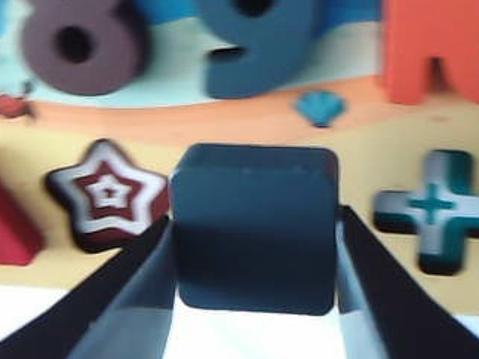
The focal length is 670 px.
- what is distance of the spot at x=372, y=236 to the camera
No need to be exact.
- 11 cm
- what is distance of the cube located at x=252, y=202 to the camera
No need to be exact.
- 13 cm
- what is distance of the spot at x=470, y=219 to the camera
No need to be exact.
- 16 cm
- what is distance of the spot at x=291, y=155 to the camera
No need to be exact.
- 13 cm
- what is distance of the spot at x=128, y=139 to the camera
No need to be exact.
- 16 cm
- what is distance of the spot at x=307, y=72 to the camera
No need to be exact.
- 15 cm
